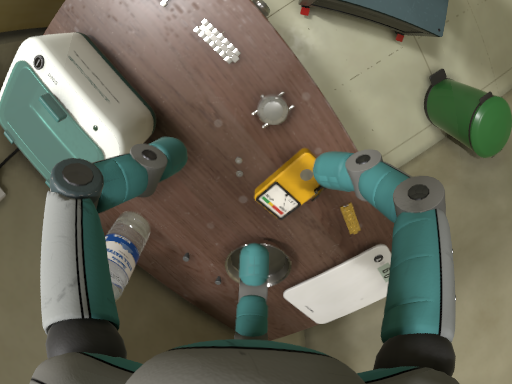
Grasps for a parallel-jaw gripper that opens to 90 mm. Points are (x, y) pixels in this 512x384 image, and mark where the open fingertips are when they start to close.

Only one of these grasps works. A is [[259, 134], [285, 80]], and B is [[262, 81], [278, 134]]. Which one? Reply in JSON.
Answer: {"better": "B", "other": "slips"}

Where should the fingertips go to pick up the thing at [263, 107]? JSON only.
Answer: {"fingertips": [[249, 87], [293, 128]]}

